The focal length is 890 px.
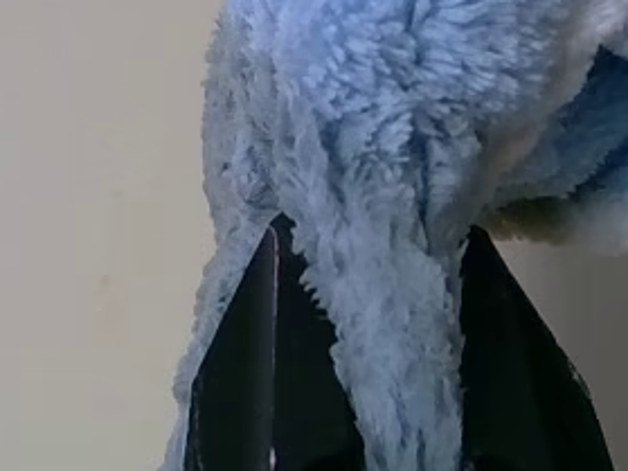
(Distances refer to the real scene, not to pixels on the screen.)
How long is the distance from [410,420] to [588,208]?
0.163ft

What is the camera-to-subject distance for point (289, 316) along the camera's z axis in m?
0.090

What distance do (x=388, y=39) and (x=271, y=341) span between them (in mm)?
32

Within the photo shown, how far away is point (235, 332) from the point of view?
0.092 metres

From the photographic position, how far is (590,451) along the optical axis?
0.081 m

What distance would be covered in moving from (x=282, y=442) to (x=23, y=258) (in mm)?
261

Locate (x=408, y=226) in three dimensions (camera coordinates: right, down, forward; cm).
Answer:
(0.9, -0.1, 8.8)

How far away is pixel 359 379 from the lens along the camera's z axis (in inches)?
3.29

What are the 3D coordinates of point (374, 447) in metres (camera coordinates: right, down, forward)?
(0.005, 0.019, 0.081)

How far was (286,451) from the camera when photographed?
78mm

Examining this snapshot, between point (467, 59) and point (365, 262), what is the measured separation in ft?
0.072

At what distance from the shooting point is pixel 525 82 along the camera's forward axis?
3.36 inches

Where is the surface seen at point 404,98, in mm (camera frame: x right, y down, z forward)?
(9, -14, 87)

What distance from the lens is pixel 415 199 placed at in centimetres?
8.8

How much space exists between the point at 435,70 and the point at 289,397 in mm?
34

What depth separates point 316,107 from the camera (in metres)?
0.090

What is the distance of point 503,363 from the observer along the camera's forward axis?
0.089 metres
